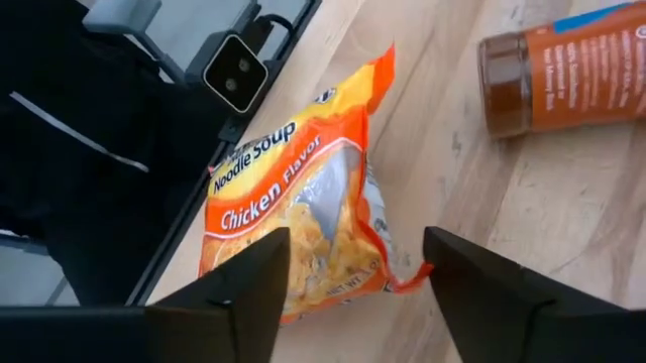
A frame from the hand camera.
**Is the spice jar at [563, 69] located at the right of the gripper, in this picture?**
Yes

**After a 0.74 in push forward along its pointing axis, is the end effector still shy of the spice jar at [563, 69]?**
Yes

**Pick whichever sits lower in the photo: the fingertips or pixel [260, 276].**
Pixel [260, 276]

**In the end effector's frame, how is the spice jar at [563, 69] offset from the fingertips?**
Right by 3.0 in, up by 2.1 in, forward by 1.2 in

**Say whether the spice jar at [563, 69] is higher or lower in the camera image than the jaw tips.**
Higher

